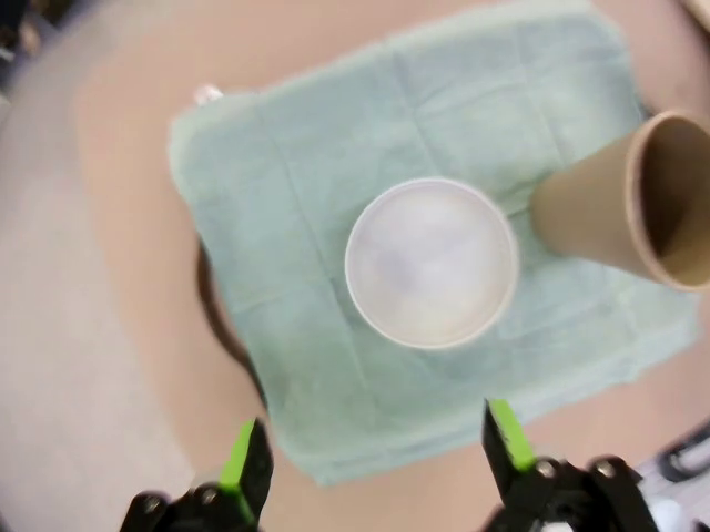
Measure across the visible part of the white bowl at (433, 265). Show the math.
True size ≈ 13.4 cm
Opposite edges: (432, 177), (432, 348)
Size in pixels = 348 - 177 = 171 px
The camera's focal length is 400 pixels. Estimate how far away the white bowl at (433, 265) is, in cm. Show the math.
Distance from the camera = focal length * true size / size in pixels = 400 * 13.4 / 171 = 31.3 cm
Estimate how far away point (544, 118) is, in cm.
30.5
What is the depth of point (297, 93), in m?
0.30
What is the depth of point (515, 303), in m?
0.33
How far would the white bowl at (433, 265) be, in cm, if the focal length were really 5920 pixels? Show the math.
Distance from the camera = focal length * true size / size in pixels = 5920 * 13.4 / 171 = 463.9 cm
